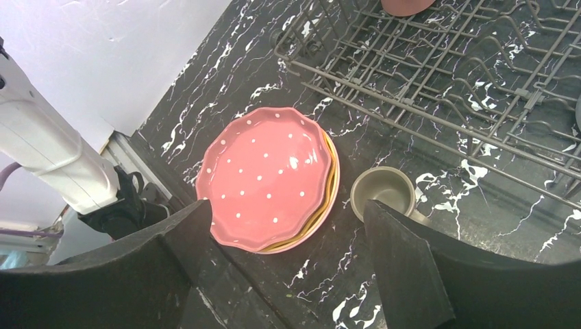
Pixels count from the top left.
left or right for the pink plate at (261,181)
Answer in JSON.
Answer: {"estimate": "left"}
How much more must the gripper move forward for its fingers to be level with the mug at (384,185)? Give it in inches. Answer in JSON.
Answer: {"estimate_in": 4.9}
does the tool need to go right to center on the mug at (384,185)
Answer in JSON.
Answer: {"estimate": true}
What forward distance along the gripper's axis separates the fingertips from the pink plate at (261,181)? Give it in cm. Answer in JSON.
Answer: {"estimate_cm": 15.8}
